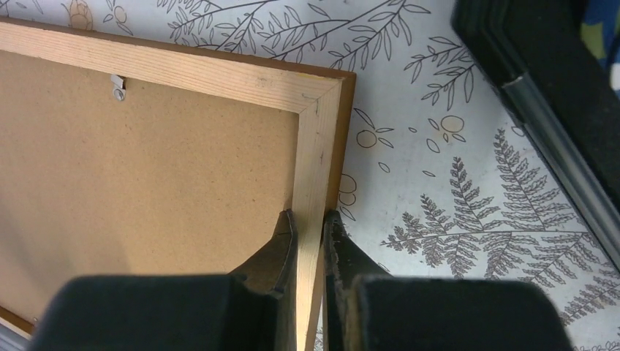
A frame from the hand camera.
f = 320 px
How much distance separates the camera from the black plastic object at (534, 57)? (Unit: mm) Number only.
63

